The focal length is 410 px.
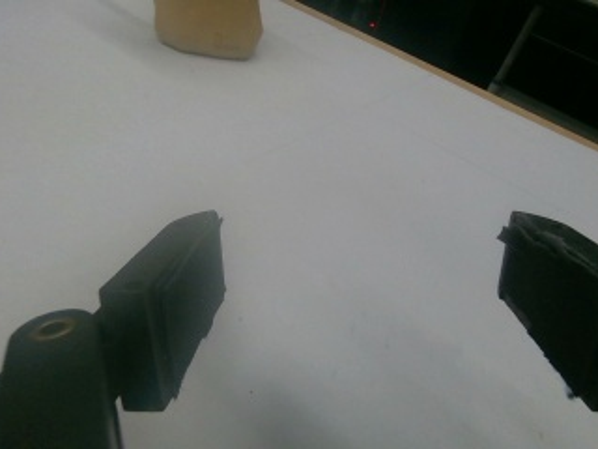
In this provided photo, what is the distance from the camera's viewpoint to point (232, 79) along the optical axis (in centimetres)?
29.5

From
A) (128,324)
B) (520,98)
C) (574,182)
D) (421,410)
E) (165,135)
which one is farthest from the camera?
(520,98)

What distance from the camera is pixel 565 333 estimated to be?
0.240ft

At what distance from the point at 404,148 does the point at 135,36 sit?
0.217 metres

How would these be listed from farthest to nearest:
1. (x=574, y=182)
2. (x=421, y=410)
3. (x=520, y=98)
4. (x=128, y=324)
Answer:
(x=520, y=98) → (x=574, y=182) → (x=421, y=410) → (x=128, y=324)

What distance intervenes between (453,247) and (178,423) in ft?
0.497

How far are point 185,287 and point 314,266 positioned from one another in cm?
10.4

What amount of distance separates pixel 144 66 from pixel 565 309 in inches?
11.23

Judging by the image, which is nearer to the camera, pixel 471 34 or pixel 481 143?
pixel 481 143

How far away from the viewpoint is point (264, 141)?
0.243m

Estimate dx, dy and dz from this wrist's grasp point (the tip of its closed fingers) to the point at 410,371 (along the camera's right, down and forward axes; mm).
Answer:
(24, 48, 36)

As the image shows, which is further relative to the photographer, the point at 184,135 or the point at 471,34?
the point at 471,34

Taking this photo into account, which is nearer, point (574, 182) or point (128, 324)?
point (128, 324)

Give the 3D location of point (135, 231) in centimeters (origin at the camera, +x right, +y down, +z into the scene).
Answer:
(-6.6, 0.3, 16.9)

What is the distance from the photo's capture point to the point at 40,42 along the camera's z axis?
0.271 metres

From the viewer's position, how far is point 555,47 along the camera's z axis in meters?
1.352

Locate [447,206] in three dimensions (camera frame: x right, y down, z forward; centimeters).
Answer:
(8.8, -1.1, 23.5)

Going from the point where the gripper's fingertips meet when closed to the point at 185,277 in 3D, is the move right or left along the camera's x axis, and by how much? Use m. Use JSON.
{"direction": "left", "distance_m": 0.038}

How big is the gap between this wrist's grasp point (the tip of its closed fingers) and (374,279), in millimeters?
70

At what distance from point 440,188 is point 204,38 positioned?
20.0 centimetres

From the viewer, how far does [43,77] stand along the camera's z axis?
241 mm

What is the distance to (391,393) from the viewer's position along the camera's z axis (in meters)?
0.139

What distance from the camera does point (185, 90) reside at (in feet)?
0.880

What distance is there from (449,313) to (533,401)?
45 mm

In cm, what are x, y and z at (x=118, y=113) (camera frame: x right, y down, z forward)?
(-9.9, -6.1, 23.1)

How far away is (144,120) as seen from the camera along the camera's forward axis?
0.756ft

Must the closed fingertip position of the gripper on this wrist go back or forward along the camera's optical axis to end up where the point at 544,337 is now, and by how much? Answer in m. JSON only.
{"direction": "back", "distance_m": 0.032}
